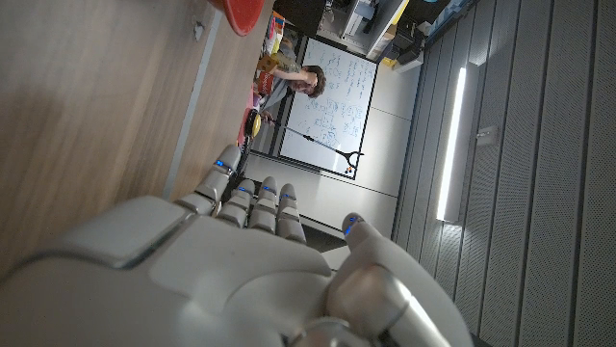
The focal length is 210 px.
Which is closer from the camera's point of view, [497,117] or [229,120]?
[229,120]

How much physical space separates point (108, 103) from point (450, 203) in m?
2.05

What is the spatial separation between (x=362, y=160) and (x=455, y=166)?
90.1cm

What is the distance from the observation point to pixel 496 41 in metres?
1.72

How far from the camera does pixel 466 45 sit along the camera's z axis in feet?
6.61

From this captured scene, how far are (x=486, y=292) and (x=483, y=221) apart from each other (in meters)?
0.42

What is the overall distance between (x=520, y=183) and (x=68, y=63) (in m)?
1.90

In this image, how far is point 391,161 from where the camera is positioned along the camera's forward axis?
2492 millimetres

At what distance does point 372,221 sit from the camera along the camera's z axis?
2.42m

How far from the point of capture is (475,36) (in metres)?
1.93

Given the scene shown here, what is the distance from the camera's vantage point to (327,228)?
2.319 ft

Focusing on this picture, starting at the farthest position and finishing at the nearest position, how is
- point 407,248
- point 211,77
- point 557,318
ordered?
point 407,248, point 557,318, point 211,77

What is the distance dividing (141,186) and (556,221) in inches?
68.97

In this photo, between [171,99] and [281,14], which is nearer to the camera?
[171,99]

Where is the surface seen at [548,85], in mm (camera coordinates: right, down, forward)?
(1480, -522, 1292)

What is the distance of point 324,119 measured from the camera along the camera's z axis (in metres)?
2.09

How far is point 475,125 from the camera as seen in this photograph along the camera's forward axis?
1714 millimetres

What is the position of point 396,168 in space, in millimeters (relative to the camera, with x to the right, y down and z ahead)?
(1082, -114, 2500)

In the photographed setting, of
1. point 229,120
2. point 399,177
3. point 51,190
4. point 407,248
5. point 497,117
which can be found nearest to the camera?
point 51,190

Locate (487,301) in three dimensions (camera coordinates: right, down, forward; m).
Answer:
(1.159, 0.714, 1.346)

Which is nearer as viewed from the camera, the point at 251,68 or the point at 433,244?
the point at 251,68

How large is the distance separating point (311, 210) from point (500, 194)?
59.96 inches

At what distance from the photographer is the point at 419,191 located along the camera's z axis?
2.17m
